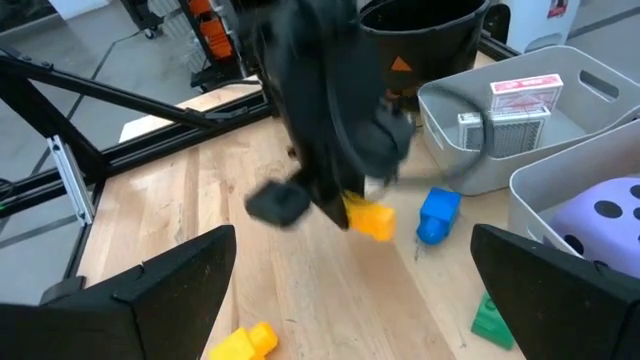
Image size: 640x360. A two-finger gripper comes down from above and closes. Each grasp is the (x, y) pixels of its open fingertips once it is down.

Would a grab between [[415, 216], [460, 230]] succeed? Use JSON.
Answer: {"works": true}

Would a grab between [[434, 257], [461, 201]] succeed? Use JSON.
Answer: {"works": false, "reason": "blocked"}

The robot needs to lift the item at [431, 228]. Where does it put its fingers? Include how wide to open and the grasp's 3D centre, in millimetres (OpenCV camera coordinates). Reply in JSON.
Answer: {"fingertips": [[413, 215], [462, 232]], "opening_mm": 54, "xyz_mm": [127, 46, 354]}

